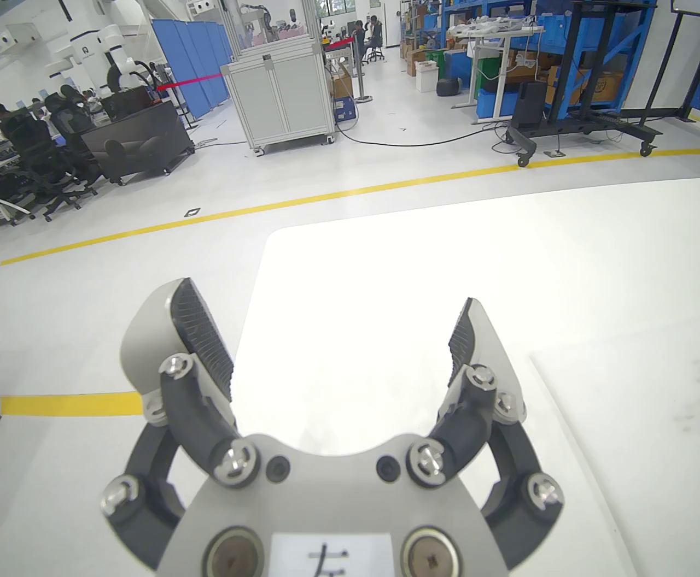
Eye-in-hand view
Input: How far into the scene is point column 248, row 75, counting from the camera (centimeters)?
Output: 227 centimeters
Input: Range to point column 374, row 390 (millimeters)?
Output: 254 millimeters
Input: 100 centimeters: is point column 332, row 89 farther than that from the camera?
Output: Yes
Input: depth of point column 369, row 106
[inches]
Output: 135 inches
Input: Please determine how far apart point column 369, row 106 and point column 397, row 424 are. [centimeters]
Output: 414 centimeters
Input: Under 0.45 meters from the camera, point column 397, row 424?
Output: Yes
